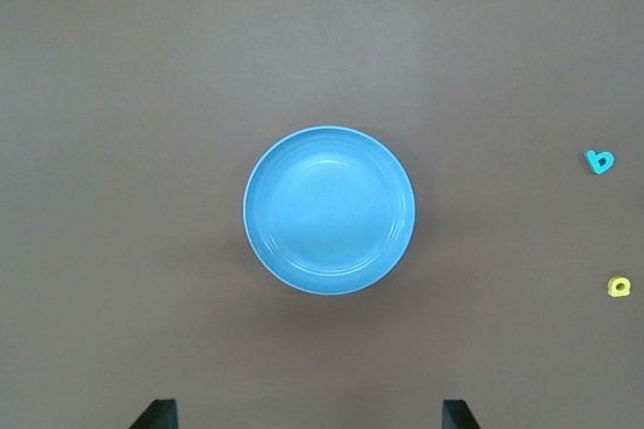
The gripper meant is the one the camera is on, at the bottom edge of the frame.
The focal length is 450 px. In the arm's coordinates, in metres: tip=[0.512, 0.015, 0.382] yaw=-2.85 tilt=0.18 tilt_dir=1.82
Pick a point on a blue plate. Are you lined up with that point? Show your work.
Blue plate: at (329, 205)
Where the gripper would land: (332, 206)
Offset right in the image ≈ -0.004 m
Offset up in the image ≈ 0.001 m
Image right, in the arm's axes = (cos(yaw), sin(yaw)) = (cos(-2.85), sin(-2.85)) = (-0.958, -0.287)
Image up, in the arm's axes = (-sin(yaw), cos(yaw)) = (0.287, -0.958)
Move = offset right * image right + offset up * image up = -0.004 * (-0.958, -0.287) + 0.001 * (0.287, -0.958) = (0.004, 0.000) m
New position = tip + move = (0.512, 0.015) + (0.004, 0.000) = (0.516, 0.015) m
Length of the move = sqrt(0.004^2 + 0.000^2) = 0.004 m
Lined up (within 0.02 m)? 0.004 < 0.02, so yes
